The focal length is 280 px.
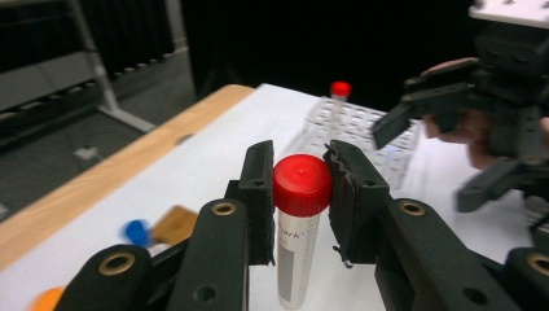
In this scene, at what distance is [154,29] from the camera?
7.428ft

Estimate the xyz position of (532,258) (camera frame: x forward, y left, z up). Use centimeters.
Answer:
(5.8, -5.3, -2.1)

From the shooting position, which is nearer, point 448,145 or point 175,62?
point 448,145

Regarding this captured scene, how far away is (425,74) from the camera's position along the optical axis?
0.25 meters

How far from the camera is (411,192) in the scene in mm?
396

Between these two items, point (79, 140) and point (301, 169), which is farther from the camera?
point (79, 140)

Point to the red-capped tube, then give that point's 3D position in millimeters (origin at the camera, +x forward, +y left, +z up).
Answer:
(298,239), at (103, -9, -30)

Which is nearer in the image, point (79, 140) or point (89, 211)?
point (89, 211)

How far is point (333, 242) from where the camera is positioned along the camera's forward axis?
0.33 m

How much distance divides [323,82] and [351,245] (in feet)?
3.80

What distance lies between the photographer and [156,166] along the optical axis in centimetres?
42.9

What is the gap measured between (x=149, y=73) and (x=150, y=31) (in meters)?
0.33

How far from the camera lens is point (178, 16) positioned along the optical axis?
2.47m

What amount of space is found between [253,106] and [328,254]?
1.162 feet

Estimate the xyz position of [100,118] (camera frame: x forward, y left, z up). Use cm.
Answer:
(168.8, 105.2, 22.7)

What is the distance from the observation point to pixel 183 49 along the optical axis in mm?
2666

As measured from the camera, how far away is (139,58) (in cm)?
223.9

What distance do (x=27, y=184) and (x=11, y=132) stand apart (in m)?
0.52
